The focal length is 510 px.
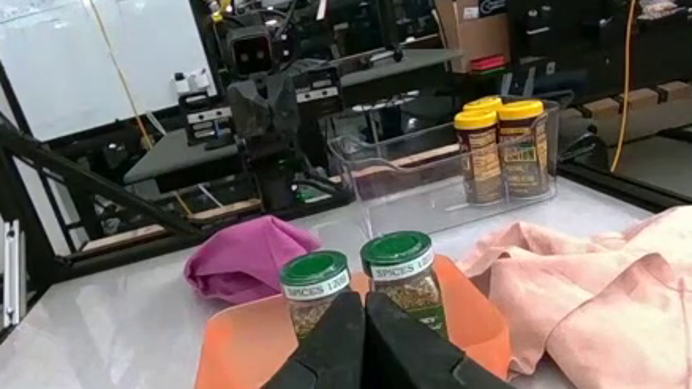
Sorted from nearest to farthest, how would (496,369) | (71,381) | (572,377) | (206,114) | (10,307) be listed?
(496,369) → (572,377) → (71,381) → (206,114) → (10,307)

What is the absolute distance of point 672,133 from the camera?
3117 mm

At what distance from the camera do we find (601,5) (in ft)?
8.424

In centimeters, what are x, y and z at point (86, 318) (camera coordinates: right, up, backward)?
(-31.0, -14.7, -58.4)

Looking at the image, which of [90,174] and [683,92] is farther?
[683,92]

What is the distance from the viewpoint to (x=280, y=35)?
0.594 m

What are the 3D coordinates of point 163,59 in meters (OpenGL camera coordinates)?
(-1.085, 0.797, -3.030)

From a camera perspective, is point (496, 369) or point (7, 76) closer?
point (496, 369)

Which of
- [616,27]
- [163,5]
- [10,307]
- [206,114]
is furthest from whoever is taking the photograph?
[163,5]

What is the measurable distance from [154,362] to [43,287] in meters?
0.374

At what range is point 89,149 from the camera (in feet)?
10.215

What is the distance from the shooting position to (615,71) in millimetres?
2806

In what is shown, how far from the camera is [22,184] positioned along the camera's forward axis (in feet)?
2.305

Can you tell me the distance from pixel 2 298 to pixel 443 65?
1.071m

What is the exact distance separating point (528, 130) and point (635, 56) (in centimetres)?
275.6

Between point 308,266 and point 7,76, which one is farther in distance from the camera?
point 7,76

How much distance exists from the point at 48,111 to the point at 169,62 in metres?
0.786

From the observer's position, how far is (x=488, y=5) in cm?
254.4

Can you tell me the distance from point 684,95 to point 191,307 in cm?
363.3

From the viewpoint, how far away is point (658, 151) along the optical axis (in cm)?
304.0

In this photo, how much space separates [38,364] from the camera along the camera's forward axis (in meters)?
0.498

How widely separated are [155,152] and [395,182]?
922 mm

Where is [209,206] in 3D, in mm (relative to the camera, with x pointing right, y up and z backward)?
(-261, -23, -963)
